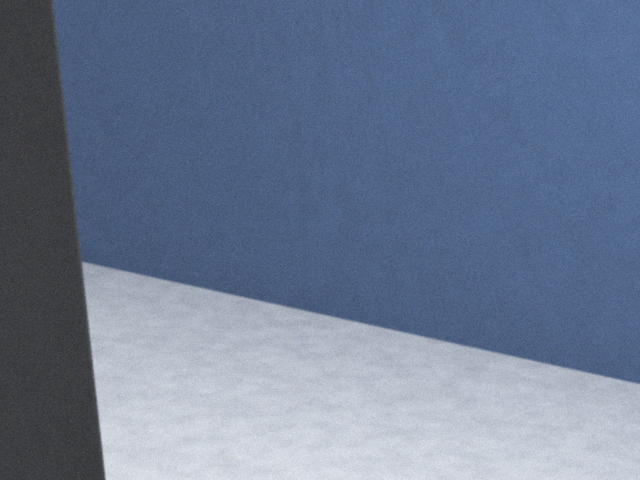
Q1. Find the distance between point (85, 273) and the camera. Reply in plain English.
A1. From the lens, point (85, 273) is about 5.25 meters away.

Q2. Find the distance between point (184, 27) and the camera. Reply in plain English.
A2. From the lens, point (184, 27) is about 4.92 meters away.

Q3. Find the distance between point (438, 475) and the camera. Reply in plain English.
A3. From the lens, point (438, 475) is about 3.63 meters away.

Q4. Find the distance between point (19, 22) and the camera. Reply in plain English.
A4. From the lens, point (19, 22) is about 0.56 meters away.

Q5. Find the distance between point (31, 460) and the camera. Reply in plain English.
A5. From the lens, point (31, 460) is about 0.57 meters away.

Q6. Find the distance between point (34, 370) and the camera. Reply in plain English.
A6. From the lens, point (34, 370) is about 0.56 meters away.

Q7. What's the camera depth reading for point (552, 438)? Reply in plain English.
A7. From the lens, point (552, 438) is about 3.85 meters away.

Q8. What's the straight distance from point (31, 460) over to point (552, 438)? Reply in plain English.
A8. The distance of point (31, 460) from point (552, 438) is about 3.37 meters.

